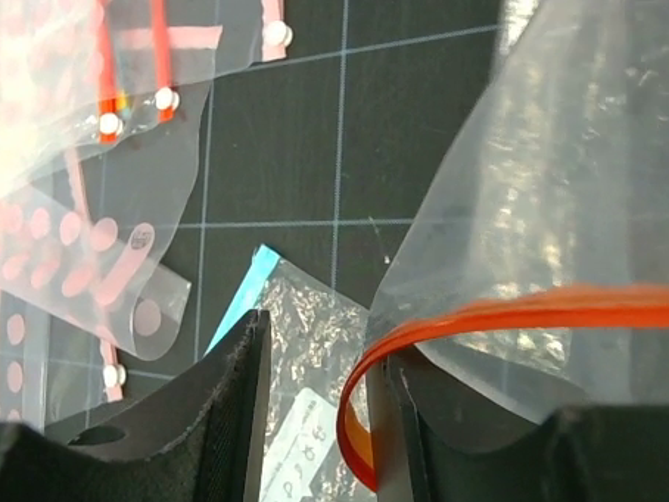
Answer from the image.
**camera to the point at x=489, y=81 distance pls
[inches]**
Around 13 inches

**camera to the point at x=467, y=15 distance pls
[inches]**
Around 13 inches

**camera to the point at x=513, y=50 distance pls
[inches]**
Around 12 inches

